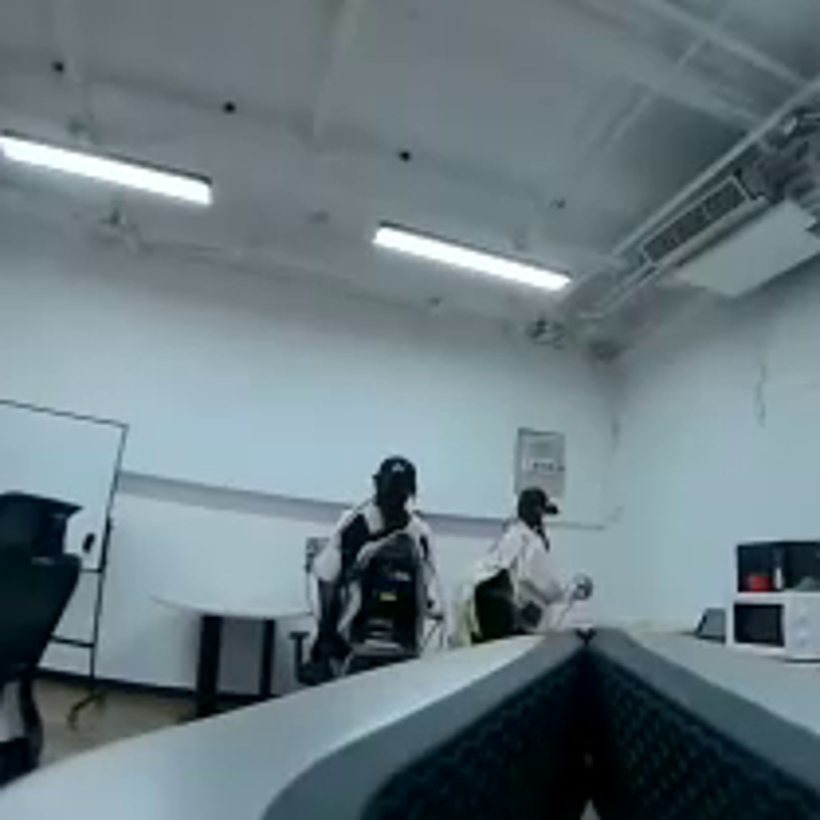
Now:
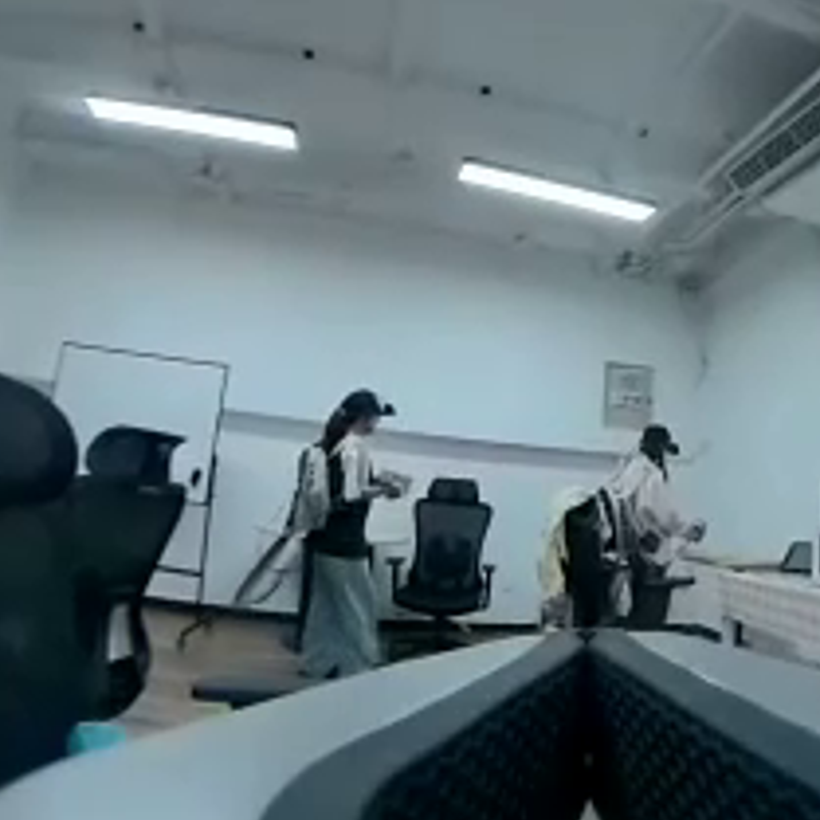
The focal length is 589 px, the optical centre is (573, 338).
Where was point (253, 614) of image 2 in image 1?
[147, 688]
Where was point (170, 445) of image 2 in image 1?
[65, 513]
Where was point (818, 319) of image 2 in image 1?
[727, 388]
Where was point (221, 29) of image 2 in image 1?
[143, 75]
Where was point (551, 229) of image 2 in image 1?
[465, 295]
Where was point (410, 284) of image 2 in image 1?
[320, 346]
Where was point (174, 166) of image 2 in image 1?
[83, 212]
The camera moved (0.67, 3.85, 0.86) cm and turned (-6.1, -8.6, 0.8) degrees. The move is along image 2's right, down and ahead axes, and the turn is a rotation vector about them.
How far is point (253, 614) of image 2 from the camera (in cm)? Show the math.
Same point in image 1: (147, 688)
Lens distortion: too large to triangulate
Depth: about 371.4 cm
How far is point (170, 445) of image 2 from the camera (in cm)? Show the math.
Same point in image 1: (65, 513)
Lens distortion: too large to triangulate
Depth: about 154.7 cm
